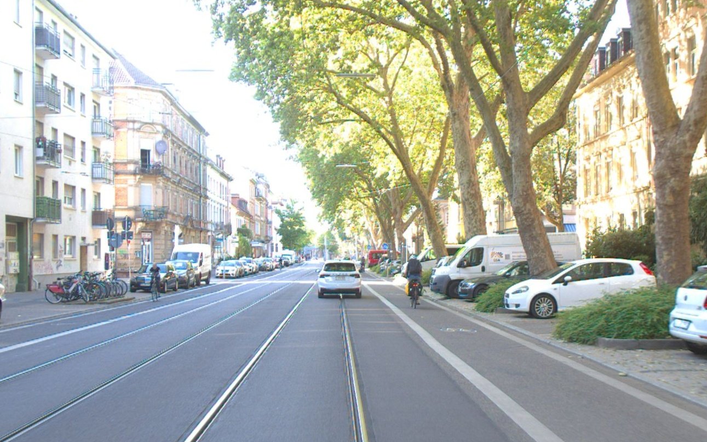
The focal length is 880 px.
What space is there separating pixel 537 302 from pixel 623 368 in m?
10.2

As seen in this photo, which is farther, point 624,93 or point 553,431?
point 624,93

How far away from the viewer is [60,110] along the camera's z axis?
4595 centimetres

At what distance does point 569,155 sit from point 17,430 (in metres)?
61.3

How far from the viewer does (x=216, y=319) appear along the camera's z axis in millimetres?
22537

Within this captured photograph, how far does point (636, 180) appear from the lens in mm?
51140

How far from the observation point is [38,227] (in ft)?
147

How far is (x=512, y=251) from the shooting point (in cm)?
3494

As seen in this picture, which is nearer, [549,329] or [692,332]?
[692,332]

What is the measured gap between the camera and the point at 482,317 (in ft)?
80.8

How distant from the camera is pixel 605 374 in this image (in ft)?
40.2

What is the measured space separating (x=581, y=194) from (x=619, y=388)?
52.4 metres

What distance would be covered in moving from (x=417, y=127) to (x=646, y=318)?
4798cm

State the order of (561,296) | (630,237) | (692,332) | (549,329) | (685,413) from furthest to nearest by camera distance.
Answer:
(630,237), (561,296), (549,329), (692,332), (685,413)

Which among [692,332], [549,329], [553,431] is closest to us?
[553,431]

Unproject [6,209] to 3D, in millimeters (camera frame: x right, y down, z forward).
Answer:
(-15591, -480, 39873)

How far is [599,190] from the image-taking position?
189 feet

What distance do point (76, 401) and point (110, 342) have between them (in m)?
7.05

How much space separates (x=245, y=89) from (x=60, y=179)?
11.4 meters

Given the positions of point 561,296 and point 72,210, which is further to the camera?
point 72,210

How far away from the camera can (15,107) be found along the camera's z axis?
4117cm

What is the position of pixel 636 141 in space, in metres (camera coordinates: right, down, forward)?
(16.05, -4.30, 50.27)

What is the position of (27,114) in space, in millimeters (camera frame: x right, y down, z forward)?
(-15721, -4879, 42875)
